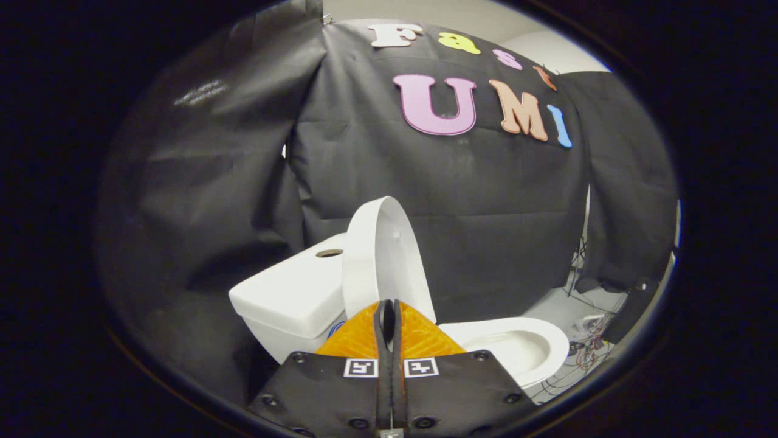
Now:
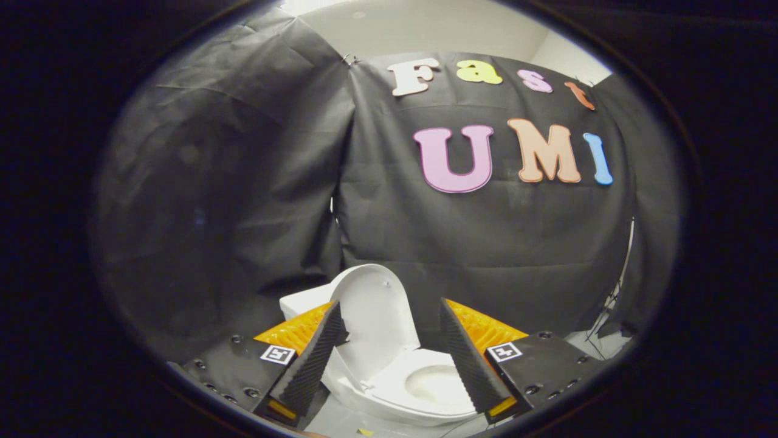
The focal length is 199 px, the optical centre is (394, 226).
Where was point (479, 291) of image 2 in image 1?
[471, 243]
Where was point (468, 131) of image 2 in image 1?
[452, 82]
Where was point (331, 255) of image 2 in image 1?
[288, 214]
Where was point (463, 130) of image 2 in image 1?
[447, 80]
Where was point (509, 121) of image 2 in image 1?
[490, 81]
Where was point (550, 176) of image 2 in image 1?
[525, 131]
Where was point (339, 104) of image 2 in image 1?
[310, 48]
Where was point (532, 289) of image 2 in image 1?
[520, 238]
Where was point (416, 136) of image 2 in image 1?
[395, 79]
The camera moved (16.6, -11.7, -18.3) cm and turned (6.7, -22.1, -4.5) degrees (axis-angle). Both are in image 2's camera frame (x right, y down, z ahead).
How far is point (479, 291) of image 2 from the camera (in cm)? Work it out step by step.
In image 1: (471, 243)
Lens distortion: too large to triangulate
Depth ≈ 68.7 cm
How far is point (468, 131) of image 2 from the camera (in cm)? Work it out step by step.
In image 1: (452, 82)
Lens distortion: too large to triangulate
Depth ≈ 64.9 cm
